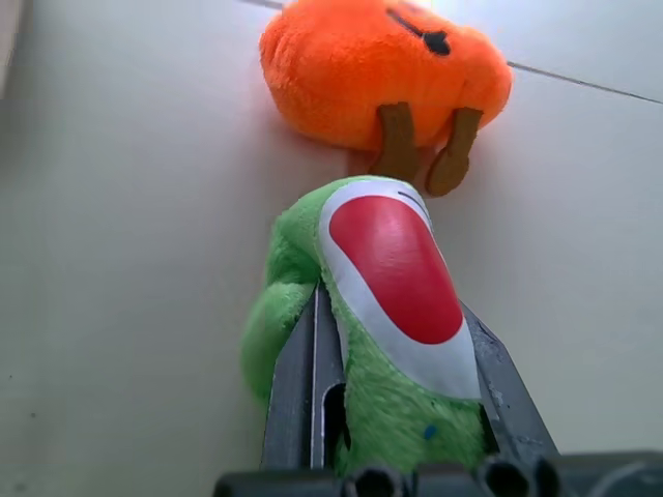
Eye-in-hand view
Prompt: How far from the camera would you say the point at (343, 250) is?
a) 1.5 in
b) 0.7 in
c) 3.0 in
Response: c

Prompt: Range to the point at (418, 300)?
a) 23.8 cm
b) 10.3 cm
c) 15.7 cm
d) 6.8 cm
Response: d

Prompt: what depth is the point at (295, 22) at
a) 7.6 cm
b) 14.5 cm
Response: b

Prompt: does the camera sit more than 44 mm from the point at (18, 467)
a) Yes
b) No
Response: a

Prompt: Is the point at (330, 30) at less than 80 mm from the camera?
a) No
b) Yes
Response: a

